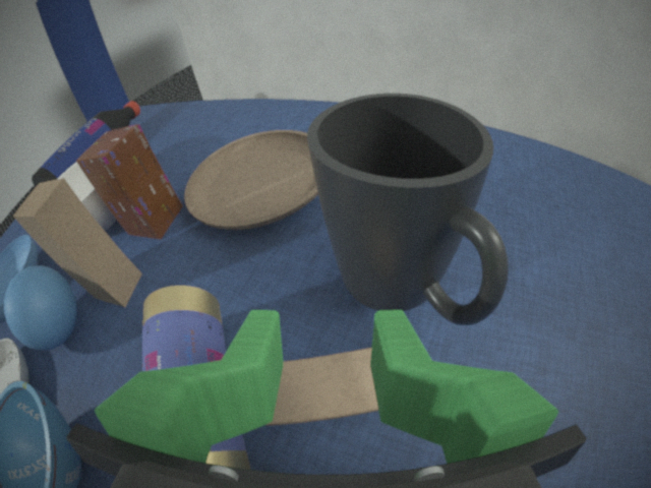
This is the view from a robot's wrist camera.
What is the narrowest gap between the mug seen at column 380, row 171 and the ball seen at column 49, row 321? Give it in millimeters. 198 millimeters.
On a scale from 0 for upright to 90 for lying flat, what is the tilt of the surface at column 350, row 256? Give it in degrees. 4 deg.
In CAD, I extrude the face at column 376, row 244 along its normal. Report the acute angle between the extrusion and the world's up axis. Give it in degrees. 87 deg.
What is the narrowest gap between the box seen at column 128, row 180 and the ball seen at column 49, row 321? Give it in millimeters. 72 millimeters.
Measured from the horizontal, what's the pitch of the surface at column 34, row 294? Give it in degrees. 47 deg.
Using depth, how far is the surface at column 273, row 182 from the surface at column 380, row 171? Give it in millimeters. 113 millimeters.
